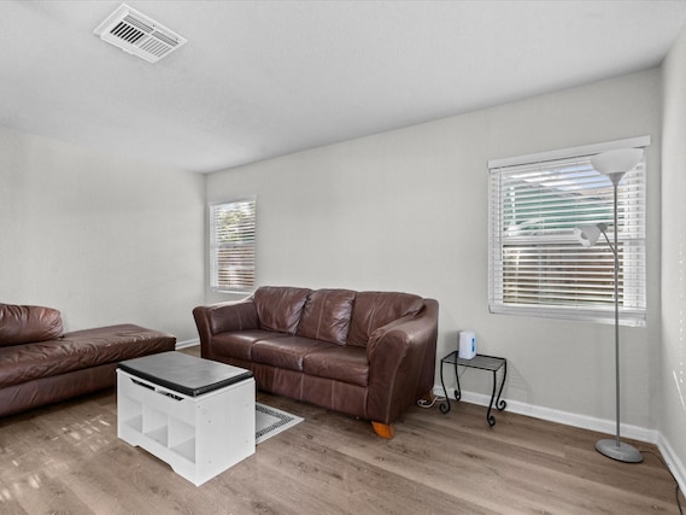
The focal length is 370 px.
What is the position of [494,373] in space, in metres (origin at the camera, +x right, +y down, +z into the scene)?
(1.11, 0.85, 2.73)

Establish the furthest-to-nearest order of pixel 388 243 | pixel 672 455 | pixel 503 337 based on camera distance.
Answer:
pixel 388 243
pixel 503 337
pixel 672 455

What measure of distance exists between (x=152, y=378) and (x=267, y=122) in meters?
2.41

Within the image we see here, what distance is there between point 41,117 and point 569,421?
5.05 metres

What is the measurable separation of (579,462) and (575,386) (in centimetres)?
65

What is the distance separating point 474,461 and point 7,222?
15.0 feet

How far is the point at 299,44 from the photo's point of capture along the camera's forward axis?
219 cm

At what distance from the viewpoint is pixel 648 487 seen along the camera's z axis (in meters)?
2.00

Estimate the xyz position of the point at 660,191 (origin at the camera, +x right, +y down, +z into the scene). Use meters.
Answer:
(2.09, -0.44, 2.51)

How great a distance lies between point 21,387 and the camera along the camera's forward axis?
2.62 metres

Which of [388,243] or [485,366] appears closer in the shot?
[485,366]

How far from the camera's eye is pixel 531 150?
9.72ft

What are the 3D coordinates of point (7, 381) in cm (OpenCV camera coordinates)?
(-238, 88, 253)

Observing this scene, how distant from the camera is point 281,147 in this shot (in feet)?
13.8

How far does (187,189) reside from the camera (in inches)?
203

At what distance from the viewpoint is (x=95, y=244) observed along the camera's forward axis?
4173 mm

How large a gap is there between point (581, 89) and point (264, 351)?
3180 mm

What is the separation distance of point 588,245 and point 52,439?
3.75 m

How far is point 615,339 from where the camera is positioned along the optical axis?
2499mm

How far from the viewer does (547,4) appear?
191 centimetres

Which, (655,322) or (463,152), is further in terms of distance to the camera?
(463,152)

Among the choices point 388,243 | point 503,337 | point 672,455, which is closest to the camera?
point 672,455

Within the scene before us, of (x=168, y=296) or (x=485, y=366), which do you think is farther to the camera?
(x=168, y=296)
